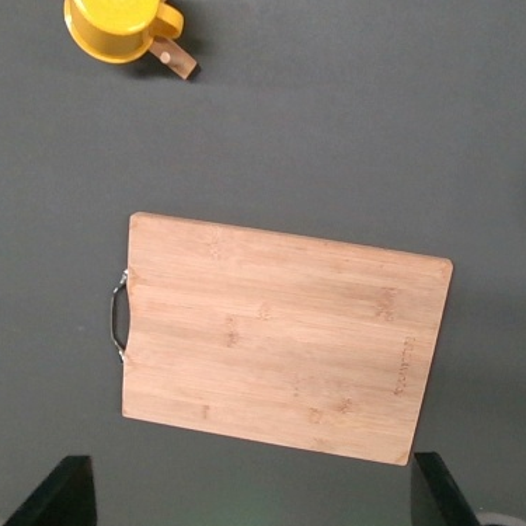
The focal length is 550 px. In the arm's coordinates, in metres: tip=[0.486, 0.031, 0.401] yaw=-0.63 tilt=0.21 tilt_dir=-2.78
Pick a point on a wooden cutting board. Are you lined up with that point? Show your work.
Wooden cutting board: pixel (282, 340)
Where the gripper would land: (323, 242)
Gap right in the picture ≈ -0.044 m
Gap up in the picture ≈ -0.105 m
Picture right, in the arm's axes = (cos(yaw), sin(yaw)) = (cos(-0.63), sin(-0.63)) = (0.808, -0.589)
Picture up, in the arm's axes = (-sin(yaw), cos(yaw)) = (0.589, 0.808)
Move = gap right × picture right + gap up × picture up = -0.044 × (0.808, -0.589) + (-0.105) × (0.589, 0.808) = (-0.097, -0.059) m
Goal = tip + move = (0.486, 0.031) + (-0.097, -0.059) = (0.389, -0.028) m
Distance to move = √((-0.097)² + (-0.059)²) = 0.114 m
Lined up (within 0.02 m)? 0.114 ≥ 0.02, so no
